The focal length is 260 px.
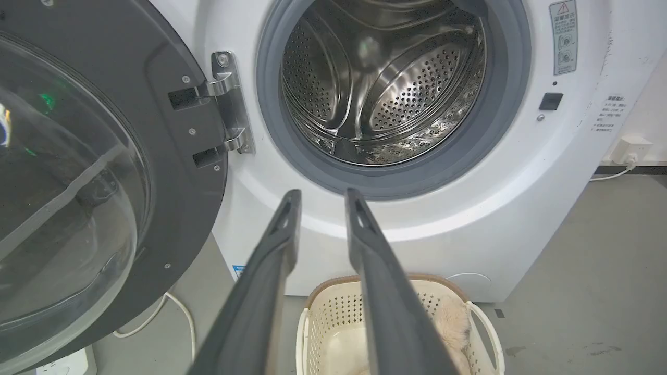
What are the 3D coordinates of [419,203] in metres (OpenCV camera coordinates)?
(0.150, 0.039, 0.420)

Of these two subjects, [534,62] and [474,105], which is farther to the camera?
[474,105]

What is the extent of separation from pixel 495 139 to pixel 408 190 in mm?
140

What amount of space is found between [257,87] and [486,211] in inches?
15.29

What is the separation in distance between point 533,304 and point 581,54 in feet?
1.837

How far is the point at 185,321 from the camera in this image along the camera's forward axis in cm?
58.2

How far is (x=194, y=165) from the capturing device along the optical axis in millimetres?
308

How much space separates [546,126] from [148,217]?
1.690ft

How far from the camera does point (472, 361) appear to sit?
41.2 cm

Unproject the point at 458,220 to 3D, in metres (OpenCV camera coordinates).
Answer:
(0.216, 0.067, 0.419)

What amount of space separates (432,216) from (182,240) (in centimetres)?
38.4

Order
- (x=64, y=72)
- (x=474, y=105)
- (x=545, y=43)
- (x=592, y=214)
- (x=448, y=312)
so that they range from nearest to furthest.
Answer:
(x=64, y=72)
(x=545, y=43)
(x=474, y=105)
(x=448, y=312)
(x=592, y=214)

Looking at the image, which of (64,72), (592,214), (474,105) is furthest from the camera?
(592,214)

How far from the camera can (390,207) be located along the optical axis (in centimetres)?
43.0

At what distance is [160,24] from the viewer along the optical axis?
235 millimetres

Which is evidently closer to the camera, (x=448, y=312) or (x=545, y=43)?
(x=545, y=43)

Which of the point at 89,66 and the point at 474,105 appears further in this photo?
the point at 474,105

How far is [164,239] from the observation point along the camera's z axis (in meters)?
0.323

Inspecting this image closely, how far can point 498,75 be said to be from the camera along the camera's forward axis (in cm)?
31.2

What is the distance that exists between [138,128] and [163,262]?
18.3 cm

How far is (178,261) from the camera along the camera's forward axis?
1.154ft

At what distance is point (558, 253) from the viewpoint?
0.671 meters

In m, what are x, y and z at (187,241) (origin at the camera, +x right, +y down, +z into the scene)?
(-0.192, 0.084, 0.346)
